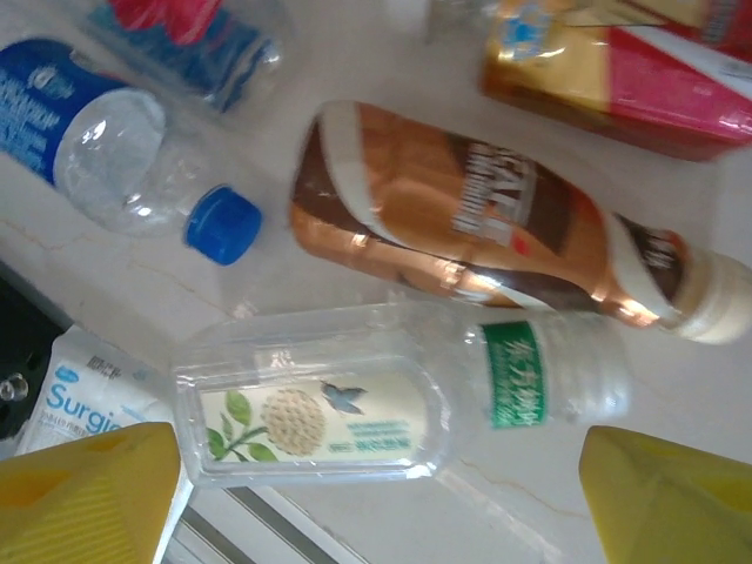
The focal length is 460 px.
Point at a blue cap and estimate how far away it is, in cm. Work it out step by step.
Pixel: (223, 226)
Edges: (203, 253), (243, 198)
Size in the image = √((243 − 203)² + (253 − 198)²) = 68 px
True size ≈ 2.8 cm
Depth = focal length × true size ÷ size in the image = 460 × 2.8 ÷ 68 = 18.9 cm
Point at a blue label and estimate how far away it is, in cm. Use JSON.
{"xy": [48, 85], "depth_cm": 17.3}
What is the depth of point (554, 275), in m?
0.152
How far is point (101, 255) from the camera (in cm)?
23.6
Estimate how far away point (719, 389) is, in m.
0.185
